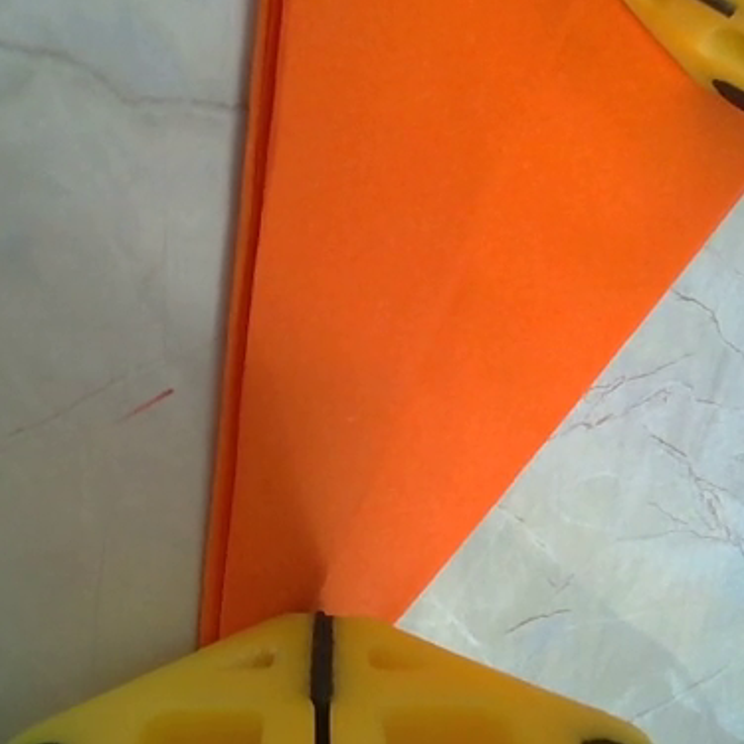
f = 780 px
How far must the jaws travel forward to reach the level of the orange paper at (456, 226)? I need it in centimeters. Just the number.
1.8
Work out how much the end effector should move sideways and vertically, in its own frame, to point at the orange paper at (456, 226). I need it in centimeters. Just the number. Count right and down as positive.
(1.5, -4.8)
